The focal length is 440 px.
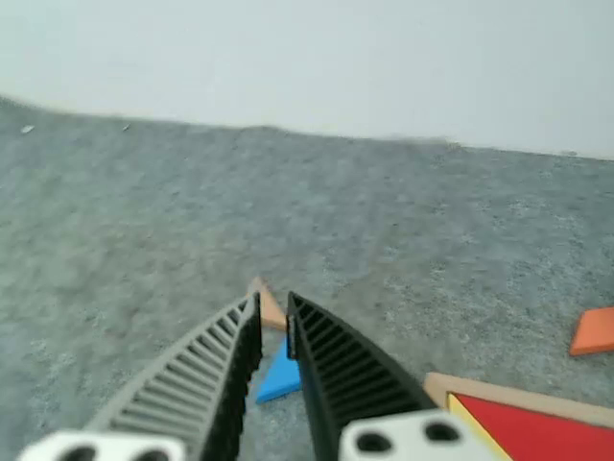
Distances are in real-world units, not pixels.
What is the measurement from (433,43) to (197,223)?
0.279 m

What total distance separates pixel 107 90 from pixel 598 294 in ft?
1.683

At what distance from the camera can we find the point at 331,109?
0.470 m

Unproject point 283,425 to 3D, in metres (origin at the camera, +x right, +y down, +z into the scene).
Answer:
(-0.009, 0.104, 0.230)

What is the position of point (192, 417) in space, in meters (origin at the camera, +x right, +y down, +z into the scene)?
(-0.019, 0.034, 0.079)

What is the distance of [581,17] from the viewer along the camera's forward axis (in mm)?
381

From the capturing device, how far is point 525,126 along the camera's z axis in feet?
1.462

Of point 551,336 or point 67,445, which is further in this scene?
point 551,336

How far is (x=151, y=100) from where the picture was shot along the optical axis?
49.8 centimetres

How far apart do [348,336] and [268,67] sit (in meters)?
0.405

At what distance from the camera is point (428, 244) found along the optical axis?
34.3 centimetres

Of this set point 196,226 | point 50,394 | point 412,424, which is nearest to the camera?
point 412,424

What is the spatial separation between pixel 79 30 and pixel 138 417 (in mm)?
493

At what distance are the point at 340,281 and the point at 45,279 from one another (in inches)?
8.25

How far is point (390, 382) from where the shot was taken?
0.083 meters

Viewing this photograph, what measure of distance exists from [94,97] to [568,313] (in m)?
0.516

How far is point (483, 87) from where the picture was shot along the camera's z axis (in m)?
0.435

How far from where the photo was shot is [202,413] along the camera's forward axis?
0.262ft

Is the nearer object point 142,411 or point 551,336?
point 142,411

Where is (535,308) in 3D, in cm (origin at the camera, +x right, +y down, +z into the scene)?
(16.2, 5.6, 30.1)

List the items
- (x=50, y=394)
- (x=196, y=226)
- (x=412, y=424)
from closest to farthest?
(x=412, y=424), (x=50, y=394), (x=196, y=226)

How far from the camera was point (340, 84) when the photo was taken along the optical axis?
455mm

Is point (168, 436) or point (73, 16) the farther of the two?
point (73, 16)
